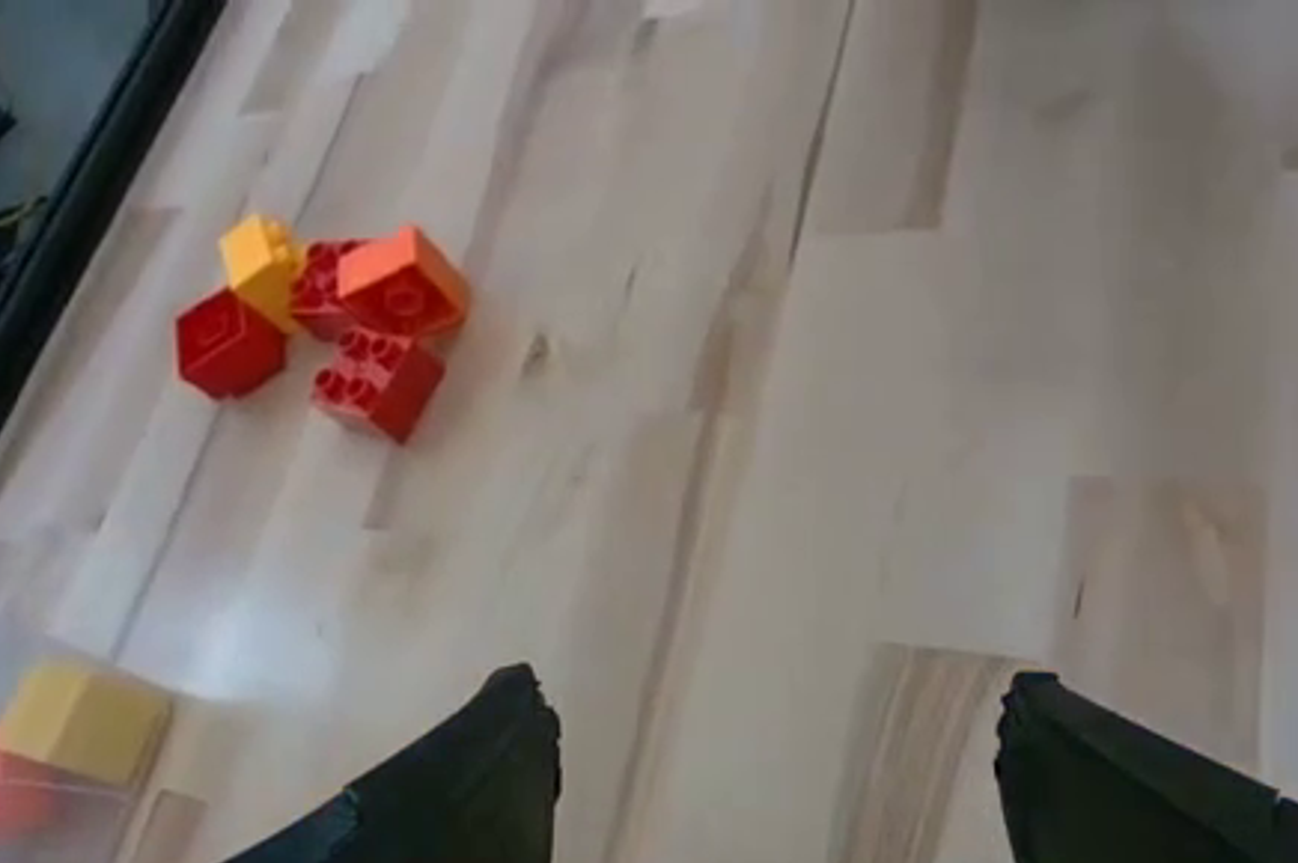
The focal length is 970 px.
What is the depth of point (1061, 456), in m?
0.24
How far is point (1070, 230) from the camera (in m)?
0.27
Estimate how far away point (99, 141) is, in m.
0.47
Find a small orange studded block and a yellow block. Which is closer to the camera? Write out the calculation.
Small orange studded block: pixel (403, 284), depth ≈ 32.9 cm
Yellow block: pixel (84, 718), depth ≈ 29.8 cm
Compare the depths: 29.8 < 32.9
Closer: yellow block
